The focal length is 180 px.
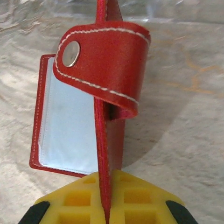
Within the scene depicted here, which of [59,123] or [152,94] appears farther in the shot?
[59,123]

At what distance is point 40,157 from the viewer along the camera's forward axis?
0.16 m

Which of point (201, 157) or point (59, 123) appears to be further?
point (59, 123)

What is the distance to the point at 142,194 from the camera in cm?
7.2

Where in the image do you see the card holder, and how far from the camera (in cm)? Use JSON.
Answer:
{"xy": [109, 60], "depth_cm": 5.4}

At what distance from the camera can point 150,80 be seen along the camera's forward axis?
136mm

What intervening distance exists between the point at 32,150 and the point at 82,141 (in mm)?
51

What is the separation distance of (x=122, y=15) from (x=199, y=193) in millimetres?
143

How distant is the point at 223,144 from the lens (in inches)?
4.55

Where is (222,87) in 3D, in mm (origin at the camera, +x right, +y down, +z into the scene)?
(71, -16, 119)

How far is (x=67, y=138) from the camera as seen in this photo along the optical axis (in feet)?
0.50

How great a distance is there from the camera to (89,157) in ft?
0.46

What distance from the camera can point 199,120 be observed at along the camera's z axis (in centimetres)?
12.2

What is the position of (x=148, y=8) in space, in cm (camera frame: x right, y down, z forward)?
(2.9, -8.0, 14.1)

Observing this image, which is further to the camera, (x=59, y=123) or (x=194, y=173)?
(x=59, y=123)

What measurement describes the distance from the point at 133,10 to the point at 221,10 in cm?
6.2

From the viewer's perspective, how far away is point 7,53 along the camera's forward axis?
0.644ft

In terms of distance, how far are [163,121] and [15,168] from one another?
0.15 m
